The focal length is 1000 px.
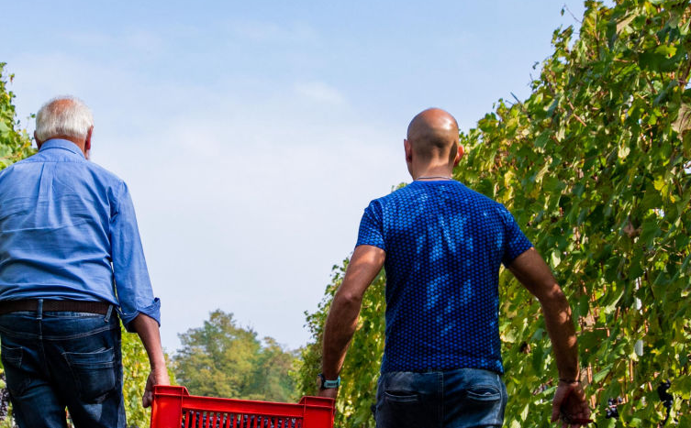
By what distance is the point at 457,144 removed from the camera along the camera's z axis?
3862mm

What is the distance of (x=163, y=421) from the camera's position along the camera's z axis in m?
3.29

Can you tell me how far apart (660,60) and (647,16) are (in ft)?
5.33

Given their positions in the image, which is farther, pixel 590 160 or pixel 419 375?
pixel 590 160

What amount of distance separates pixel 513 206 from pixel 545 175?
131 cm

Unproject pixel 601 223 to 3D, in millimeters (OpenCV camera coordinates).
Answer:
(866, 38, 3544)

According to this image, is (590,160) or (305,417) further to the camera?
(590,160)

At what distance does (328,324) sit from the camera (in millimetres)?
3389

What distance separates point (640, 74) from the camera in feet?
11.7

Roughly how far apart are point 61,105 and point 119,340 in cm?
102

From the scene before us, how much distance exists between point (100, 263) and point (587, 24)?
354 cm

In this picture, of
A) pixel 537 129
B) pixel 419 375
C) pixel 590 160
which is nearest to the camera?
pixel 419 375

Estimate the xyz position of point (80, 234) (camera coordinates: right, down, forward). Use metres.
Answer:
(-0.95, 0.07, 3.50)

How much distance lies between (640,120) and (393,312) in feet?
4.18

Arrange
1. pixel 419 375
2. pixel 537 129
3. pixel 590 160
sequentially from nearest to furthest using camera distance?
1. pixel 419 375
2. pixel 590 160
3. pixel 537 129

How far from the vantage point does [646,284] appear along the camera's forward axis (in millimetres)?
3285

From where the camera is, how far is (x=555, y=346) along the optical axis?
351 centimetres

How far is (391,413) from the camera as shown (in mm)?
3402

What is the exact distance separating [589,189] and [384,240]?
990 millimetres

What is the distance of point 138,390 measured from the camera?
802 inches

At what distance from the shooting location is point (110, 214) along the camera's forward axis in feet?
11.9

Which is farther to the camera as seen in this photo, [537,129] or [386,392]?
[537,129]

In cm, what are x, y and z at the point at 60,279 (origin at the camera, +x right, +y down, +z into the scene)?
(-100, 23, 340)
